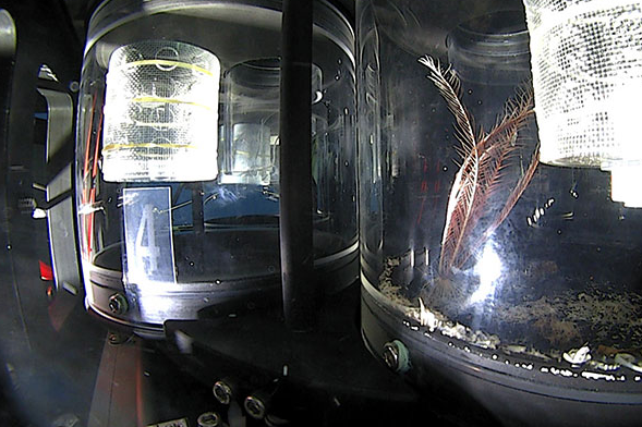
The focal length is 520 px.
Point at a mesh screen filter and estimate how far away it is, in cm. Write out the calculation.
Pixel: (160, 113)
Opposite edges: (154, 180), (168, 41)
Size in the image = sqrt((168 - 154)^2 + (180 - 41)^2) = 140 px
Actual size: about 15.2 cm
Depth = focal length * actual size / size in the image = 520 * 15.2 / 140 = 56.5 cm
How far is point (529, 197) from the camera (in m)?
0.479
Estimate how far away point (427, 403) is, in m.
0.402
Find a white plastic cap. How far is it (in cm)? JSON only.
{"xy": [641, 185], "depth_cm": 33.1}
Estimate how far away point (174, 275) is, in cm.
55.7
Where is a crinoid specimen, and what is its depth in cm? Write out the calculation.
Pixel: (479, 169)
Opposite edges: (455, 71), (463, 267)
Size in the image = sqrt((463 - 455)^2 + (267 - 71)^2) = 196 px
Actual size: about 18.0 cm
Depth = focal length * actual size / size in the image = 520 * 18.0 / 196 = 47.8 cm
